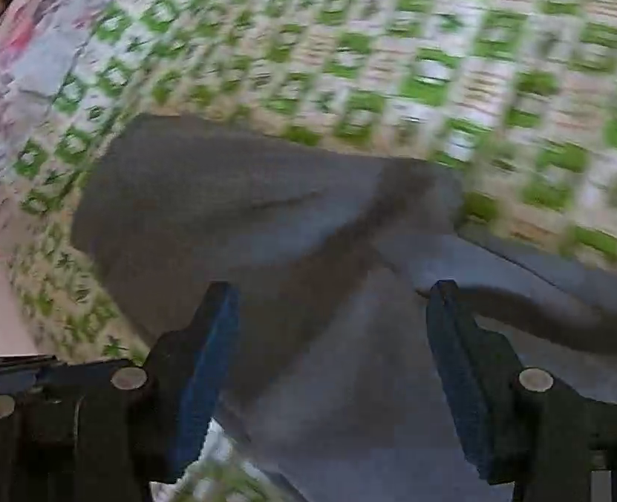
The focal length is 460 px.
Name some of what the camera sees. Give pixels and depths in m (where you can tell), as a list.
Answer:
- bedspread (594,75): 0.234 m
- pants (335,356)

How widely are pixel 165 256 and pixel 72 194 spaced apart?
0.853 ft

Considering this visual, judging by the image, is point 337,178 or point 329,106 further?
point 329,106

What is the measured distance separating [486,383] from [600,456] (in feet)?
0.092

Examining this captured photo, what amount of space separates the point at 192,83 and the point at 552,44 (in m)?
0.358

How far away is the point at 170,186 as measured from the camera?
0.340 m

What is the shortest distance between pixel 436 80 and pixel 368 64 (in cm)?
6.2

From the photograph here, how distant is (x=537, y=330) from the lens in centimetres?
18.8

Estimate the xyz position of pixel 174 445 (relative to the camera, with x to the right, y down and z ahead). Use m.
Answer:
(-0.023, 0.034, 0.072)

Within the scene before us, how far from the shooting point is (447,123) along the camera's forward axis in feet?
0.968

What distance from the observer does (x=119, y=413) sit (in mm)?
73

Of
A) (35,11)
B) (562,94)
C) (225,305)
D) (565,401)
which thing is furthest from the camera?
(35,11)

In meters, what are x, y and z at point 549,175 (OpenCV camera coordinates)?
(0.142, -0.041, 0.242)

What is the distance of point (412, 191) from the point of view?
243 millimetres

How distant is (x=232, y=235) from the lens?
29.6cm

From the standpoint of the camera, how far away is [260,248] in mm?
281

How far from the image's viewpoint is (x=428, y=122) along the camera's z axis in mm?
302

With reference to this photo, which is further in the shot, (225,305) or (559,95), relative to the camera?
(559,95)
